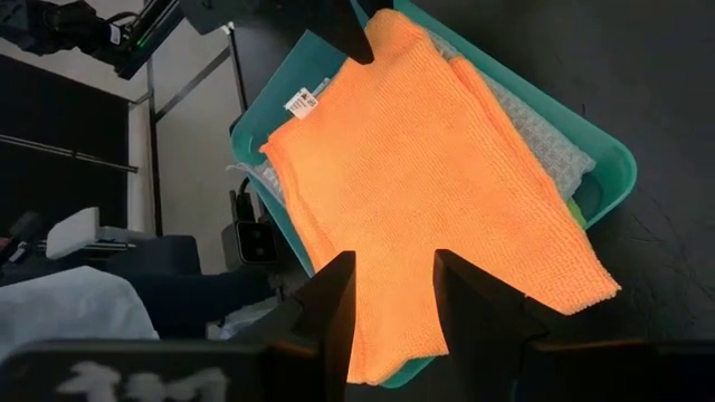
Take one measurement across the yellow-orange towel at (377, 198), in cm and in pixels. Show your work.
Physical span ≈ 15.9 cm
Endpoints: (297, 229), (524, 144)
Apparent span = √((524 - 297)² + (229 - 144)²) = 242 px
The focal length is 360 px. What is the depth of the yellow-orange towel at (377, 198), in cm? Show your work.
Depth = focal length · physical span / apparent span = 360 · 15.9 / 242 = 23.7 cm
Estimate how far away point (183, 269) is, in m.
1.007
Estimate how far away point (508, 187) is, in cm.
18.7
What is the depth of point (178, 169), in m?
2.068
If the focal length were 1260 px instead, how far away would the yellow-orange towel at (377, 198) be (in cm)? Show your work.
Depth = focal length · physical span / apparent span = 1260 · 15.9 / 242 = 82.8 cm
